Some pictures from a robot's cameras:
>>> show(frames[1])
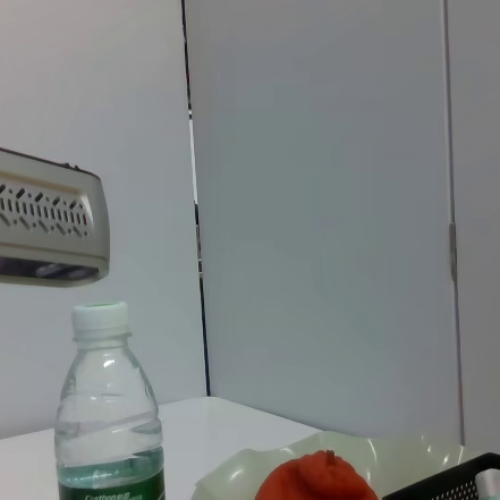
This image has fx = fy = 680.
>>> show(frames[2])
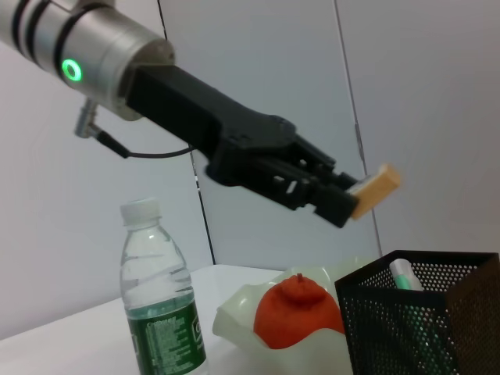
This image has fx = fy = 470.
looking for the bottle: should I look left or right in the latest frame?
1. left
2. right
1
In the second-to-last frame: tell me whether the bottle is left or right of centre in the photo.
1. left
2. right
1
